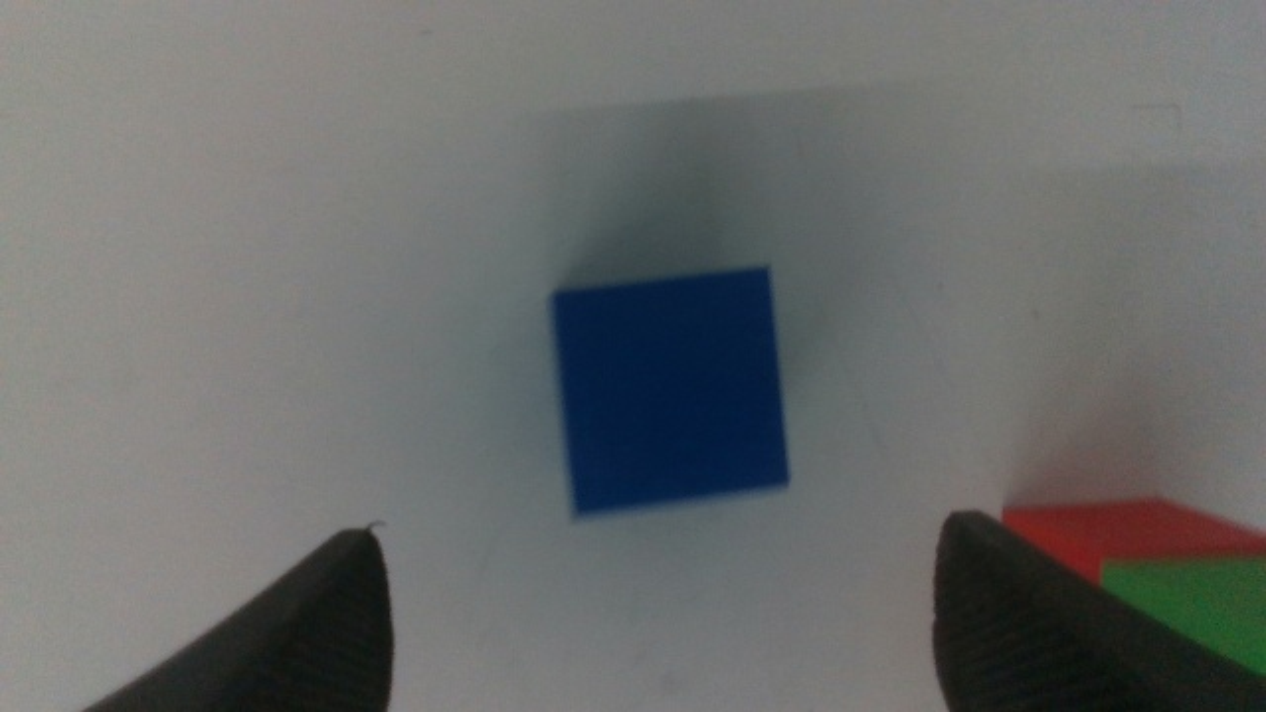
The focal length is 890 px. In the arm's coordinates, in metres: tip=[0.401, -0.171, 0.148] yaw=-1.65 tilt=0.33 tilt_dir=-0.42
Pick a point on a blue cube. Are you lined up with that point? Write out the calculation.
Blue cube: pixel (667, 388)
Going straight down, the gripper lands at: (616, 464)
Gap right in the picture: about 0.013 m
Gap up in the picture: about 0.016 m
Picture right, in the arm's axes = (cos(yaw), sin(yaw)) = (cos(-1.65), sin(-1.65)) = (-0.079, -0.997)
Picture up, in the arm's axes = (-sin(yaw), cos(yaw)) = (0.997, -0.079)
Move = gap right * picture right + gap up * picture up = 0.013 * (-0.079, -0.997) + 0.016 * (0.997, -0.079) = (0.015, -0.014) m
Target = tip + move = (0.401, -0.171) + (0.015, -0.014) = (0.416, -0.185) m
Distance to move = sqrt(0.015^2 + (-0.014)^2) = 0.021 m
Lined up (within 0.02 m)? 0.021 >= 0.02, so no
